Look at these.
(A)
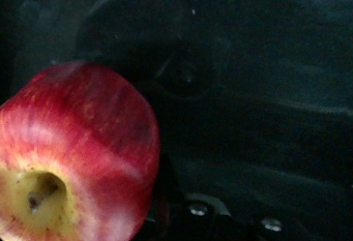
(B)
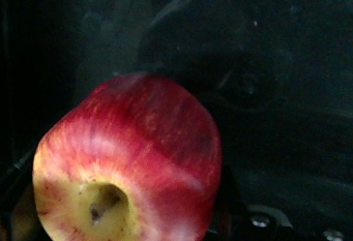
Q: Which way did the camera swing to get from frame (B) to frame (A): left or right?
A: right
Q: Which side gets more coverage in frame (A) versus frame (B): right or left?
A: right
